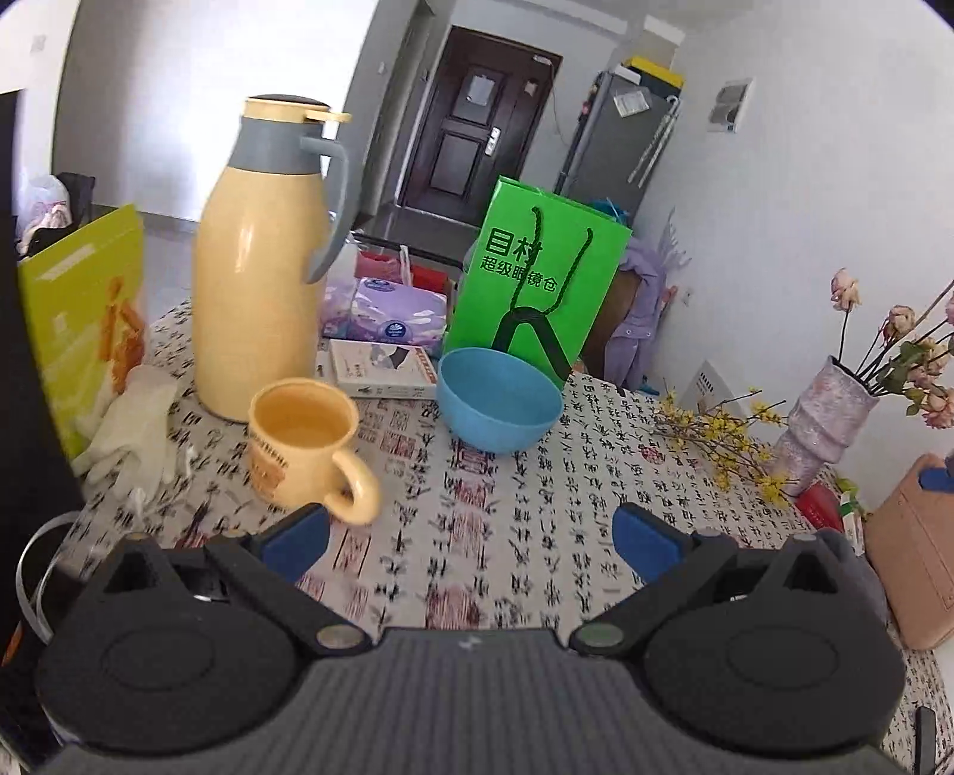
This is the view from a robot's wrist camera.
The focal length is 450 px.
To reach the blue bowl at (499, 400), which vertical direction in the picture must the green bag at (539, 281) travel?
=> Down
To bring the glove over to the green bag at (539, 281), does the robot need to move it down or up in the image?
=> Up
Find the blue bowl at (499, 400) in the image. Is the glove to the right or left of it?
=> Left
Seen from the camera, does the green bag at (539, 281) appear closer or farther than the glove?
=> Farther
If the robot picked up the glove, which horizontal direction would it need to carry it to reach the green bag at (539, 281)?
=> Right
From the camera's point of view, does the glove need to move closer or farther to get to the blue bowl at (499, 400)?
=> Farther
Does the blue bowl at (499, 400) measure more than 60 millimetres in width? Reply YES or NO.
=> YES
